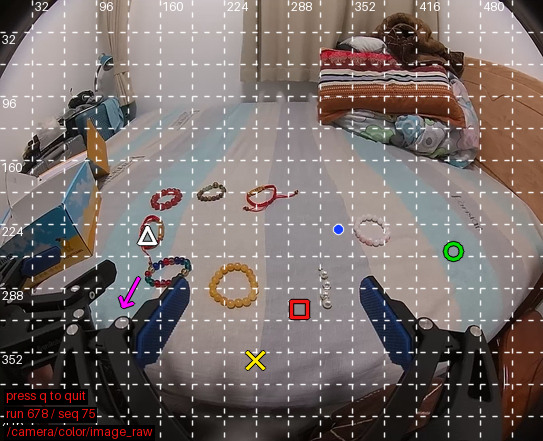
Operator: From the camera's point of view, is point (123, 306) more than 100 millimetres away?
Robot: yes
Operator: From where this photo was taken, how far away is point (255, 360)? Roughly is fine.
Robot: Close to 185 millimetres.
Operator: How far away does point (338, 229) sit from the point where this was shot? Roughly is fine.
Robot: It's about 338 millimetres away.
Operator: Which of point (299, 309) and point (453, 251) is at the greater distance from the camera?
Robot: Farther: point (453, 251)
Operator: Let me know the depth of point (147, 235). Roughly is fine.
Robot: It's about 315 millimetres away.
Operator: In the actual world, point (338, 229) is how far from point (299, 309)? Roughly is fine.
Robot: The distance is about 158 millimetres.
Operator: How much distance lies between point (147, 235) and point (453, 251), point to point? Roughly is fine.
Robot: I get 559 millimetres.
